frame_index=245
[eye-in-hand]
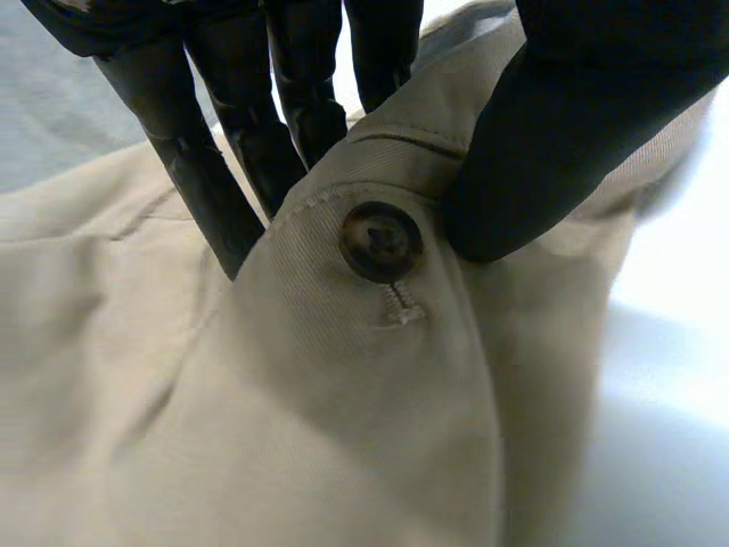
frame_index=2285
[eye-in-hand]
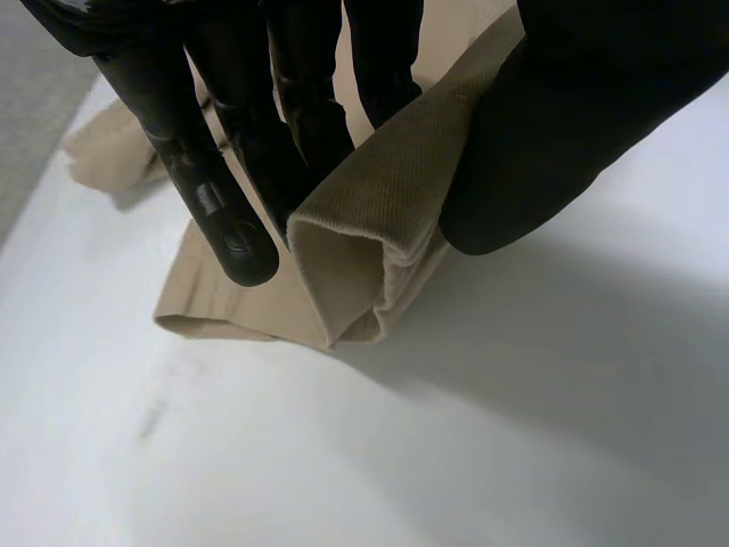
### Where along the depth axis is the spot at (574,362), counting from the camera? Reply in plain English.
The photo places the spot at (574,362) at a depth of 15.5 cm.

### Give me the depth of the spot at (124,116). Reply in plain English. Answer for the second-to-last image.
Seen from the camera, the spot at (124,116) lies at a depth of 57.4 cm.

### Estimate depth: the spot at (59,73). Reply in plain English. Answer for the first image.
Looking through the camera, the spot at (59,73) is about 52.5 cm away.

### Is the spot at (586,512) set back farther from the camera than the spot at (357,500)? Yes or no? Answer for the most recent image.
no

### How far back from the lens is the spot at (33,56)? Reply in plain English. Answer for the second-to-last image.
The camera's distance to the spot at (33,56) comes out to 50.7 cm.

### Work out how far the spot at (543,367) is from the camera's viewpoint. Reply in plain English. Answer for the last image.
The distance between the lens and the spot at (543,367) is 15.9 cm.

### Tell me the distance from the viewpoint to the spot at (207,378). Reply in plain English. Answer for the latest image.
The depth at the spot at (207,378) is 25.2 cm.

